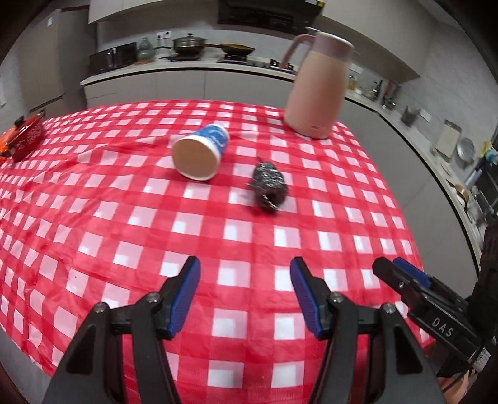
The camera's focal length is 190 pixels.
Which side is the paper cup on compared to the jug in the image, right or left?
left

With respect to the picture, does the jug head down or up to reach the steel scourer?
down

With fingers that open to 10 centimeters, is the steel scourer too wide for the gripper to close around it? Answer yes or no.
no

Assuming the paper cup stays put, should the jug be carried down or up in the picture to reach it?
down

